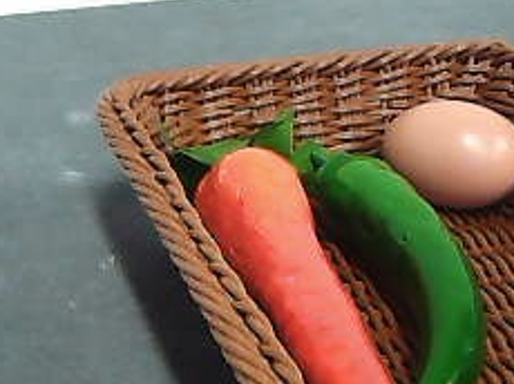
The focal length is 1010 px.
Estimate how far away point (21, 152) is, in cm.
52.7
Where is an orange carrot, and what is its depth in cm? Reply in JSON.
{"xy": [302, 286], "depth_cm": 32.1}
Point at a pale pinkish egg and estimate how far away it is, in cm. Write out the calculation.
Position in the image: (454, 152)
Endpoints: (415, 107), (506, 197)
Size in the image = sqrt((506 - 415)^2 + (197 - 107)^2) = 128 px
True size ≈ 5.3 cm
Depth = focal length * true size / size in the image = 1010 * 5.3 / 128 = 41.8 cm
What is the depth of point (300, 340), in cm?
30.7
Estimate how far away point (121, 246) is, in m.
0.440
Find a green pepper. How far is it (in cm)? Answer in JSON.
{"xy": [419, 269], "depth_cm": 34.1}
